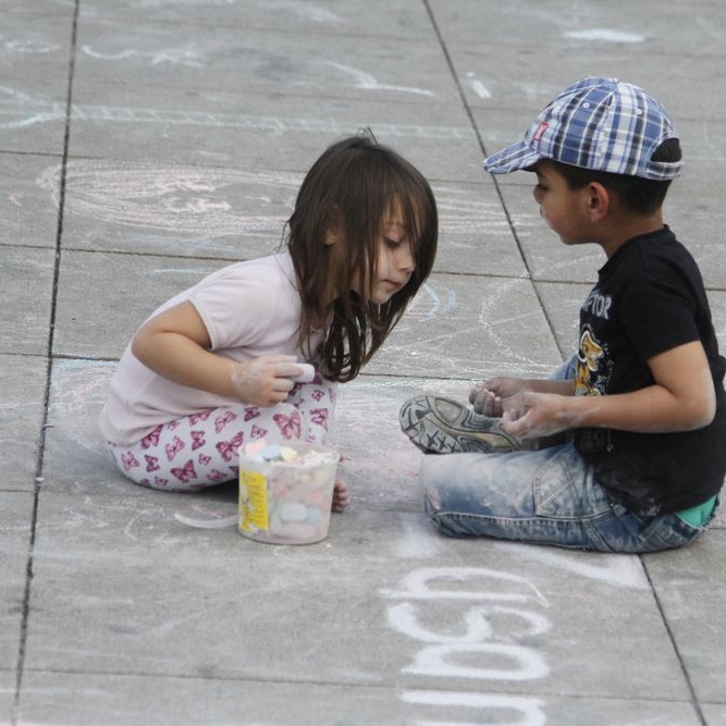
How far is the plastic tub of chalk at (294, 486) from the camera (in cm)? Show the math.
Edge pixels: (288, 442), (288, 545)
Actual span ≈ 23.2 cm
Span in pixels = 545 − 442 = 103 px
Focal length ≈ 3250 px
Distance from the camera = focal length × actual span / span in pixels = 3250 × 23.2 / 103 = 732.0 cm
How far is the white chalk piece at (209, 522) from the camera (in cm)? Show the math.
Edge pixels: (175, 520), (238, 522)
Actual span ≈ 14.4 cm
Span in pixels = √((238 − 175)² + (522 − 520)²) = 63 px
Distance from the camera = focal length × actual span / span in pixels = 3250 × 14.4 / 63 = 742.9 cm
